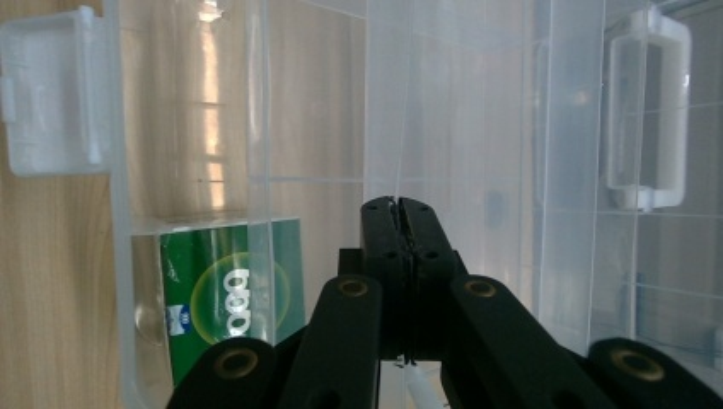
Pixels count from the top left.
**Question:** Distance of the spot at pixel [17, 254] from the lens in cm? Digits only.
**Answer:** 20.7

**Question:** Estimate how far from the lens the spot at pixel [347, 144] is. (Unit: cm) Digits only.
**Answer:** 31.9

**Question:** How big is the depth gap between the spot at pixel [294, 51] and the spot at pixel [329, 297] in cm? Digits only.
**Answer:** 21.8

**Question:** Of the two, the spot at pixel [67, 273] and the spot at pixel [94, 23], which one is farther back?
**Answer:** spot at pixel [67, 273]

**Question:** Estimate how far from the lens the spot at pixel [389, 287] is. (Unit: cm) Digits only.
**Answer:** 8.2

**Question:** What's the as-the-crow-flies distance from the spot at pixel [329, 297] to the spot at pixel [294, 51] in cm? Digits only.
**Answer:** 26.2

